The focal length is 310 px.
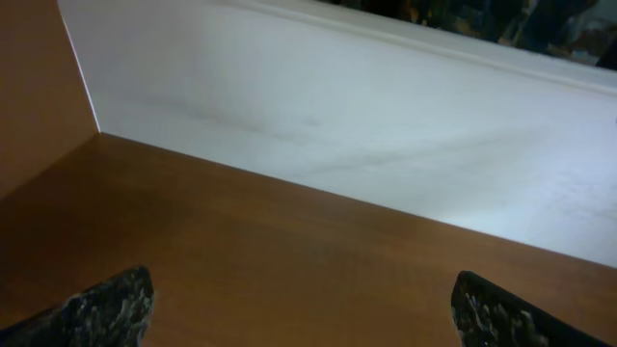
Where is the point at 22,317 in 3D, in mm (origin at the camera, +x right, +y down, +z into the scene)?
(-400, 200, 433)

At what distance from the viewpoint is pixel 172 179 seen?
0.693 m

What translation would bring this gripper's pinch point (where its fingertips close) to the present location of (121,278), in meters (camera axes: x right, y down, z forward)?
(-0.047, -0.007, -0.015)

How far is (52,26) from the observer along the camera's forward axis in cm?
59.3

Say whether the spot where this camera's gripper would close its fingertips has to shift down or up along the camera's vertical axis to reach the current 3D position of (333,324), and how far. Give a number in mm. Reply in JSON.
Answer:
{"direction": "down", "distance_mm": 211}

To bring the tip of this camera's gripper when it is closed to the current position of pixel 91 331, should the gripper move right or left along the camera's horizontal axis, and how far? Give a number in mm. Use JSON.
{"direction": "left", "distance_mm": 46}

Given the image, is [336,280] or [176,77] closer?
[336,280]

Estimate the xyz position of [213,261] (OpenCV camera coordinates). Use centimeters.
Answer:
(-17.1, 15.6, 55.7)

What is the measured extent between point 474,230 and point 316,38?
0.570m

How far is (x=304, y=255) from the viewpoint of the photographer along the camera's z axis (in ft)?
1.972

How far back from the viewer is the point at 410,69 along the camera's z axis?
55.7 centimetres

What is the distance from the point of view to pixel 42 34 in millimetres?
580

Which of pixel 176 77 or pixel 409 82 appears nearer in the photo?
pixel 409 82

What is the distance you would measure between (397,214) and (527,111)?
33.3 centimetres

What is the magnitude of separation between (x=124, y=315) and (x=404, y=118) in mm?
600

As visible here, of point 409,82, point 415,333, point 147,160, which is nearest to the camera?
point 415,333

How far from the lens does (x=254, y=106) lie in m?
0.657

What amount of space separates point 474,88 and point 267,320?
53.1 cm

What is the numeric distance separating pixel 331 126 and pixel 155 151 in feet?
1.423

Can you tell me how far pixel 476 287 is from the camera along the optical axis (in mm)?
85

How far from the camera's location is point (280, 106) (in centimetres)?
64.7

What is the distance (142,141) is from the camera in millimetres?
771

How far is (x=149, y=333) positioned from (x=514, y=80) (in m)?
0.708

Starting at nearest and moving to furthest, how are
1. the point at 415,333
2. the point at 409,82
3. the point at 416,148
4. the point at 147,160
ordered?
the point at 415,333, the point at 409,82, the point at 416,148, the point at 147,160

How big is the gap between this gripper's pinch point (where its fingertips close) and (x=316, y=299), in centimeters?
47.7

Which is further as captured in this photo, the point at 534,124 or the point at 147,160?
the point at 147,160

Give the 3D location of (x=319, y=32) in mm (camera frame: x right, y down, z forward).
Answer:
(18, -248, 546)
